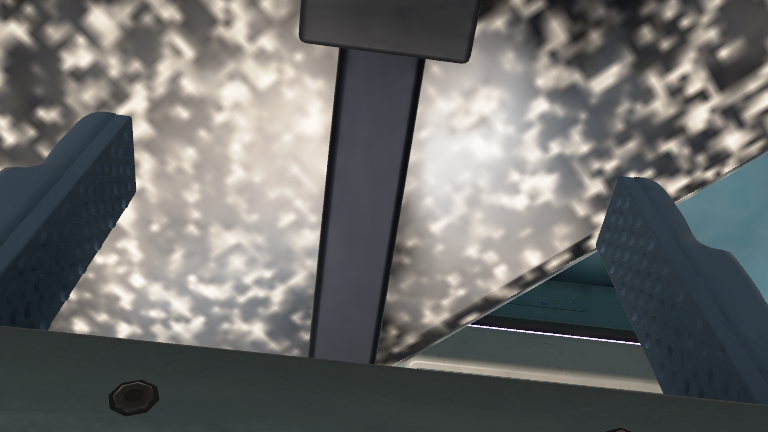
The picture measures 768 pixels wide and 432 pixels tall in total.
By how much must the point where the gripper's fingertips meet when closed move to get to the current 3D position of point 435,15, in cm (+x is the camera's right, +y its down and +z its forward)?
(1.5, -4.2, 0.7)

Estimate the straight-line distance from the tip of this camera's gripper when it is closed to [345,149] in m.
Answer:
0.041

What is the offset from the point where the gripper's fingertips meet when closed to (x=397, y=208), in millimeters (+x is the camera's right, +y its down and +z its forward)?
(6, 5, 49)

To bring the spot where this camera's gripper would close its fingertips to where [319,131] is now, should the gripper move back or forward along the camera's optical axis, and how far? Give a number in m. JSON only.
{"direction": "forward", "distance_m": 0.052}

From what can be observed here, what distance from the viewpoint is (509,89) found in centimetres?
20.9

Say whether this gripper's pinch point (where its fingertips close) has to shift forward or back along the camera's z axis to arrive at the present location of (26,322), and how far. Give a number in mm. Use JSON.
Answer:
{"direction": "back", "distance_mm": 50}

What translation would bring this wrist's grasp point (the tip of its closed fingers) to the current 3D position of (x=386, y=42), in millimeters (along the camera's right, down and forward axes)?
(3, -36, 11)

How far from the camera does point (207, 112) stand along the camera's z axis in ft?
0.698

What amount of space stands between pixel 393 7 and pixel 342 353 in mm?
122

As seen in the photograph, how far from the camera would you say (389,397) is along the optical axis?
0.074 metres

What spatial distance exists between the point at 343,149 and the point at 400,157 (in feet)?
0.055

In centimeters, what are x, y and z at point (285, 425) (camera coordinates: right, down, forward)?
(-1.0, 2.1, 6.9)

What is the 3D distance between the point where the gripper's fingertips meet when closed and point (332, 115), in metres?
0.044

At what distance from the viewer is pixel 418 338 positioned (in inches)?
10.11

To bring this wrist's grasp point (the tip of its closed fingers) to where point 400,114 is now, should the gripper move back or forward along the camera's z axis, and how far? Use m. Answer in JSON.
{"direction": "forward", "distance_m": 0.033}

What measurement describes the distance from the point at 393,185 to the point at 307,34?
0.054m

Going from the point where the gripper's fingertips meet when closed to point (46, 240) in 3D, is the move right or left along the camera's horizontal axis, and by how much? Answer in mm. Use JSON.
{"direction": "left", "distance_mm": 54}

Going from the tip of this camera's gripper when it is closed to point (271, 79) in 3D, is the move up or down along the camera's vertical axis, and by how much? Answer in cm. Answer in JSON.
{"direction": "up", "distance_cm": 3.3}

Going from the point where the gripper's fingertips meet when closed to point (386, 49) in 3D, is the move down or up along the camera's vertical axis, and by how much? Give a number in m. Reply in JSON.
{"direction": "up", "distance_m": 0.034}

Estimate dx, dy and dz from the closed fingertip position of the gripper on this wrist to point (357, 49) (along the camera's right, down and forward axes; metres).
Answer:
(-0.005, -0.034, 0.013)
